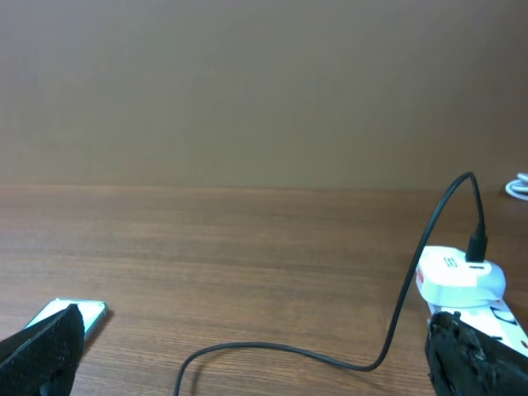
Distance of the phone at (91, 308) from the gripper fingertips? Tell me briefly.

The gap is 0.331 metres.

